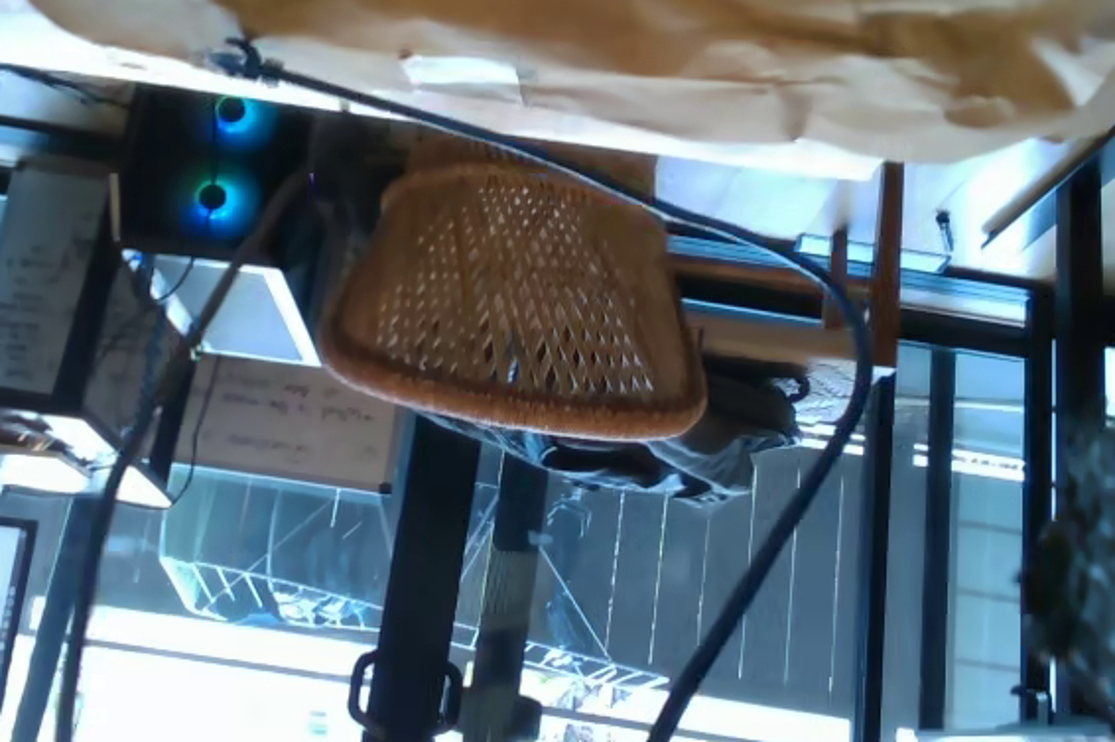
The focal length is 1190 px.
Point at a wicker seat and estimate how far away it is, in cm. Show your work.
Pixel: (515, 306)
Edges: (355, 260), (690, 332)
Size in the image = √((690 - 355)² + (332 - 260)²) = 343 px
Real size ≈ 43.5 cm
Depth = focal length · real size / size in the image = 1190 · 43.5 / 343 = 150.9 cm
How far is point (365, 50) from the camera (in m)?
0.521
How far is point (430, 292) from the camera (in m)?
1.444
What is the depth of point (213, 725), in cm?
301.4
